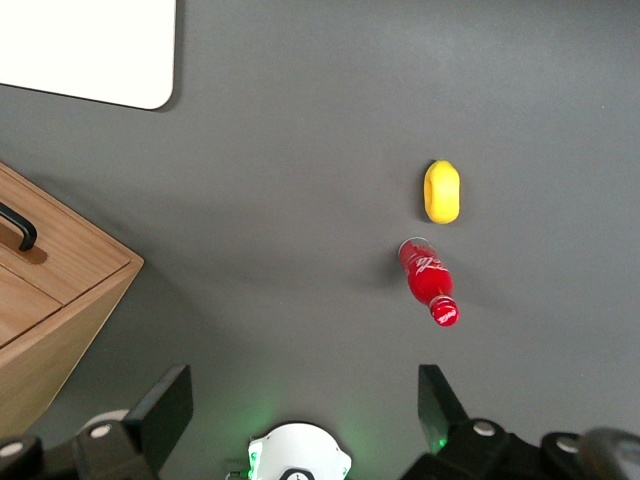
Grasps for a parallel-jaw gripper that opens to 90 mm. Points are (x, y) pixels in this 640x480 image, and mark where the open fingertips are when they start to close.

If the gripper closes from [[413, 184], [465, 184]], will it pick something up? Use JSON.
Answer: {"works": true}

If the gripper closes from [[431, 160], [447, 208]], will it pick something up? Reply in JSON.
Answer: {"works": false, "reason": "finger_hits_object"}

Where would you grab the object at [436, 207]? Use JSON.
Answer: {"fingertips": [[418, 192], [460, 190]]}

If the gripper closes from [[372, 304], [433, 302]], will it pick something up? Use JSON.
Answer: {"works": false, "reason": "finger_hits_object"}

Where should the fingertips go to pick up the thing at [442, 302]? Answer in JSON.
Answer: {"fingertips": [[419, 311], [459, 291]]}

